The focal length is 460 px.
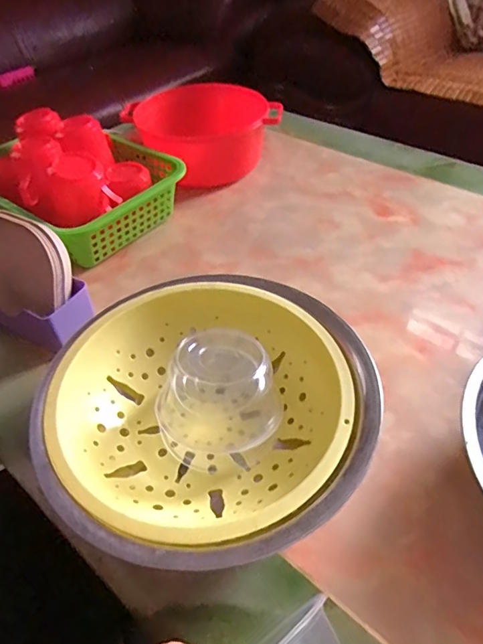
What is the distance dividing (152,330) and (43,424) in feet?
0.500

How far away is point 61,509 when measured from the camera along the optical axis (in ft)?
1.087

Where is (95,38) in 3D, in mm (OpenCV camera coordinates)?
(-569, -1103, 1808)

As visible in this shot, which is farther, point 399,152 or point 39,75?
point 39,75

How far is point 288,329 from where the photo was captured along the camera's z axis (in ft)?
1.559

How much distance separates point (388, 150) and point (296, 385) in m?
0.564

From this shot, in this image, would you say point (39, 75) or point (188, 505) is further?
point (39, 75)

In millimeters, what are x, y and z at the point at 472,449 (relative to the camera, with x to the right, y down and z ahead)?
(173, 95, 348)

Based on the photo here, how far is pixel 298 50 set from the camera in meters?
1.304

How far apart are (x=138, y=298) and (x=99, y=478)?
7.17 inches

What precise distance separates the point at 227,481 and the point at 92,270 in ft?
1.166

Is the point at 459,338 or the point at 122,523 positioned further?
the point at 459,338

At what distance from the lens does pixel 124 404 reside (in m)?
0.455

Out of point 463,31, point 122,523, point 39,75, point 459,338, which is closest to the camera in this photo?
point 122,523

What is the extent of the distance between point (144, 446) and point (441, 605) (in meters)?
0.268

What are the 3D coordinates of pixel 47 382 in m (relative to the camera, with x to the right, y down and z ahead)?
(-0.169, 0.053, 0.405)

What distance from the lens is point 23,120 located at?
2.296 ft

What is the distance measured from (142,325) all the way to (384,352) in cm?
26.0

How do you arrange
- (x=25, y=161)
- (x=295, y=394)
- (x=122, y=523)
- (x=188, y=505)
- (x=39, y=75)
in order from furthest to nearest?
(x=39, y=75)
(x=25, y=161)
(x=295, y=394)
(x=188, y=505)
(x=122, y=523)

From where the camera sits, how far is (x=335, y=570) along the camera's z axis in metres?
0.351

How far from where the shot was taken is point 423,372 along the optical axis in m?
0.480

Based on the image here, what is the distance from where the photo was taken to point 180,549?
1.005 ft

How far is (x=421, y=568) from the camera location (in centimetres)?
35.4
